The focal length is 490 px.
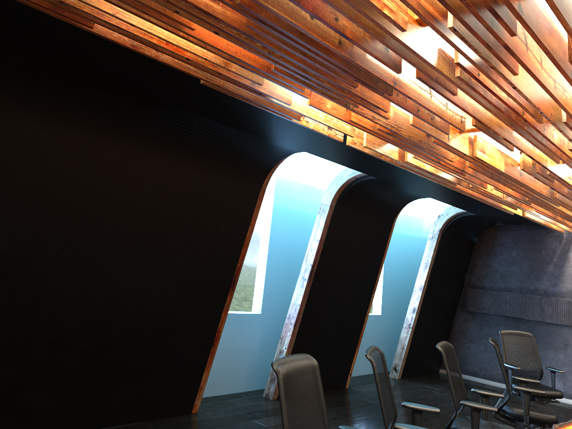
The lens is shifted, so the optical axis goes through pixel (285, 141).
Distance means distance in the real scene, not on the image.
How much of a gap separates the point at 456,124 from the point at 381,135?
25.1 inches

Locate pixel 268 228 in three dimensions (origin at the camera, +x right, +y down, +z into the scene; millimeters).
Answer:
(-274, 1357, 7625)

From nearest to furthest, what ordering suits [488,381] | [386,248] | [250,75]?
1. [250,75]
2. [386,248]
3. [488,381]

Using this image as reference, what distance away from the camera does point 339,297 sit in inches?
286

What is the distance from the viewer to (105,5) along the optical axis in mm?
2500

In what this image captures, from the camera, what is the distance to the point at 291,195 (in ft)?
26.3

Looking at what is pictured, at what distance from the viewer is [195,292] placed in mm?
5428

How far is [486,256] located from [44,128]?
8889 mm

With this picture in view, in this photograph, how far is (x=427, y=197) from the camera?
759 centimetres

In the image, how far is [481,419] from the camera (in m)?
4.59

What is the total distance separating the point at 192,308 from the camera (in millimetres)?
5437

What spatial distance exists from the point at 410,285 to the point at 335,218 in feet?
14.9

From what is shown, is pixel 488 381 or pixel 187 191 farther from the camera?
pixel 488 381

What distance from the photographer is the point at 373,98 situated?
3.37 meters

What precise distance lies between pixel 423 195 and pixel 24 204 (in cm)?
543

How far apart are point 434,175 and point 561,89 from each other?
2525 millimetres

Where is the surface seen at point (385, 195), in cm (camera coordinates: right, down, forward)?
(149, 82, 735)

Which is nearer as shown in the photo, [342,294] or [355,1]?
[355,1]

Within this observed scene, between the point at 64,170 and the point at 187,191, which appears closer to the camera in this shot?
the point at 64,170

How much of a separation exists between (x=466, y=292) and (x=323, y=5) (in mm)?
9327

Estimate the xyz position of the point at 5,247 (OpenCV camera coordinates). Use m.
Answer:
(-2.30, 0.87, 4.03)

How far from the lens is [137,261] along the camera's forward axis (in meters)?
4.87

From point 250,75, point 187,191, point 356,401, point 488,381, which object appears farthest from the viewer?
point 488,381
